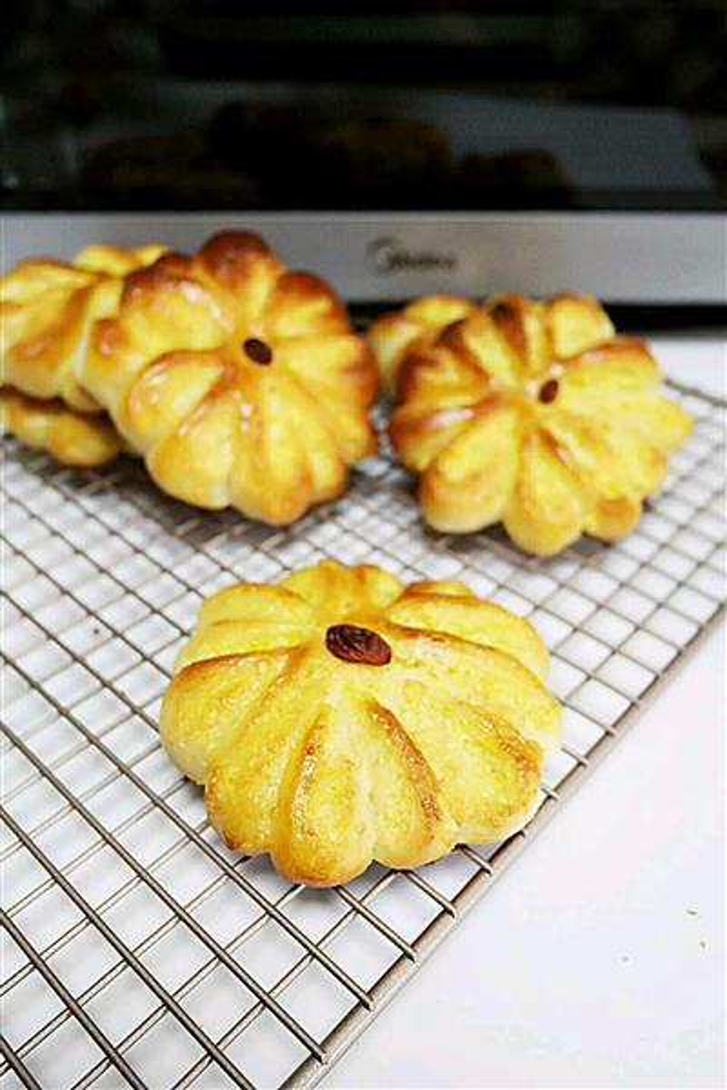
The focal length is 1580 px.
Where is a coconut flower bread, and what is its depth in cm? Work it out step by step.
Position in the image: (358, 718)
Endpoints: (162, 714), (558, 725)
Size in the image = √((558 − 162)² + (725 − 714)²) = 396 px
True size ≈ 10.0 cm
Distance from the camera = focal length × true size / size in the image = 1580 × 10.0 / 396 = 39.9 cm
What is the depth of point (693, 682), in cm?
44.9
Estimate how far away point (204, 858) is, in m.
0.40
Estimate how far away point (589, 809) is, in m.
0.41
